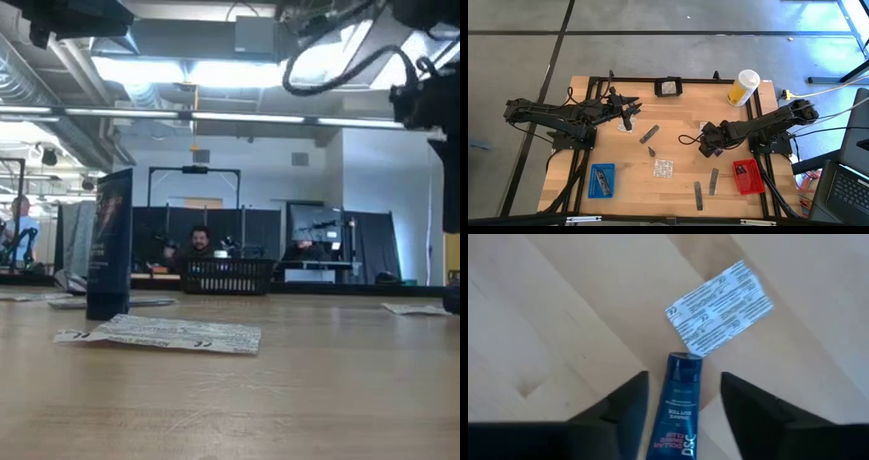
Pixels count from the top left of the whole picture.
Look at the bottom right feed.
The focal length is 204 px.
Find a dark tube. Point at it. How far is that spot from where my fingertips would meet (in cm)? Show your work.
Where the fingertips would meet: at (687, 380), depth ≈ 10.9 cm
Dark tube: at (678, 403), depth ≈ 15.5 cm
Ahead = object depth − fingertip depth = 15.5 − 10.9 = 4.6 cm
Right of the fingertips ≈ -0.2 cm
Down from the fingertips ≈ 2.5 cm
Distance = √(ahead² + right² + down²) = √(4.6² + (-0.2)² + 2.5²) = 5.2 cm
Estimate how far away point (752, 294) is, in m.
0.19
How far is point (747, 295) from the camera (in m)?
0.19
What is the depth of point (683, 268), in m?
0.19
